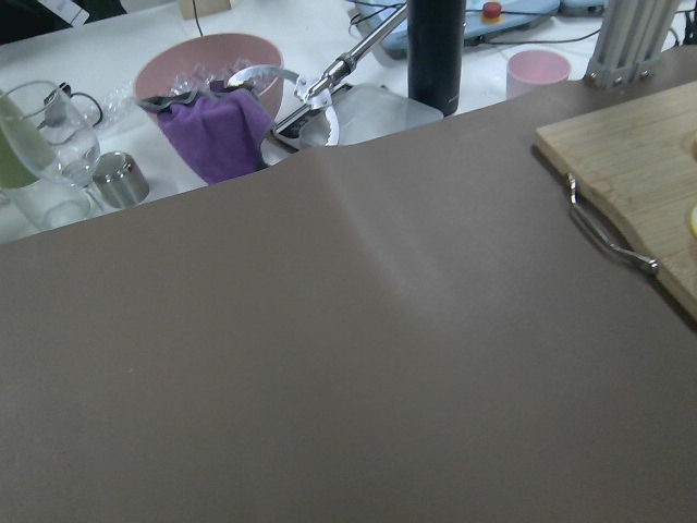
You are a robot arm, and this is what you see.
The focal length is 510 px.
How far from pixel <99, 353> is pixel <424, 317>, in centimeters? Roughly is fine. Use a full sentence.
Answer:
The distance separating pixel <424, 317> and pixel <99, 353> is roughly 26 centimeters.
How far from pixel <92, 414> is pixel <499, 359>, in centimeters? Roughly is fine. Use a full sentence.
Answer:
The distance separating pixel <499, 359> and pixel <92, 414> is roughly 30 centimeters.
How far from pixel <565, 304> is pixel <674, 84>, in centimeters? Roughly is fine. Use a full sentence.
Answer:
The distance separating pixel <674, 84> and pixel <565, 304> is roughly 31 centimeters.
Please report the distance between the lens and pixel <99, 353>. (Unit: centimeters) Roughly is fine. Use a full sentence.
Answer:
From where the picture was taken, pixel <99, 353> is about 40 centimeters away.
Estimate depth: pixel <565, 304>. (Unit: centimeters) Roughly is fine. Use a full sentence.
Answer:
Seen from the camera, pixel <565, 304> lies at a depth of 39 centimeters.
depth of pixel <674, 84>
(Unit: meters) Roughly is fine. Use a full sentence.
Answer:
Pixel <674, 84> appears at a camera distance of 0.52 meters.
